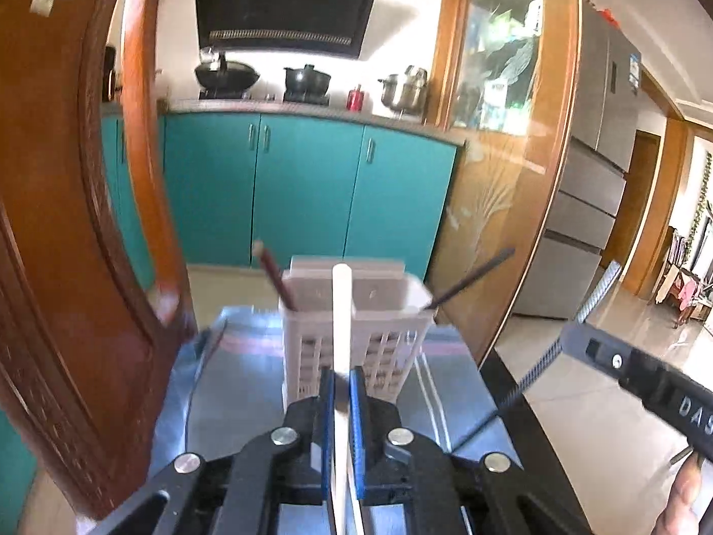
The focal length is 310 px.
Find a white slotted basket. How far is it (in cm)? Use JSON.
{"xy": [388, 325], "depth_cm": 27.7}
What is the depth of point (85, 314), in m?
0.170
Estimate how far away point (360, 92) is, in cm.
142.4
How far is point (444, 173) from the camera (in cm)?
127.7
